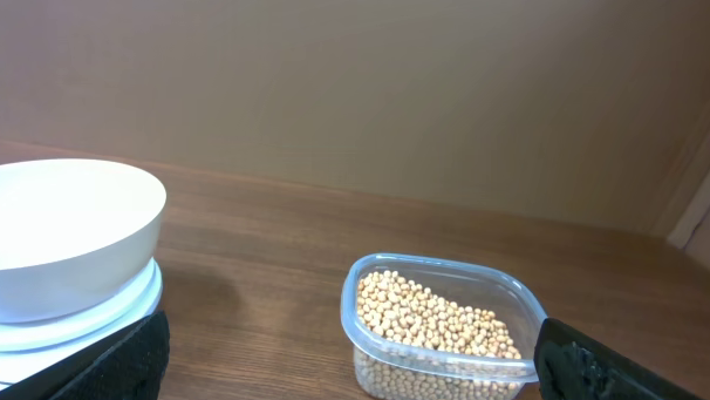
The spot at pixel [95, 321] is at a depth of 0.28 m.
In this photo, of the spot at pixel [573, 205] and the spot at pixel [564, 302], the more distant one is the spot at pixel [573, 205].
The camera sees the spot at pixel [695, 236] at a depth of 0.62 m.
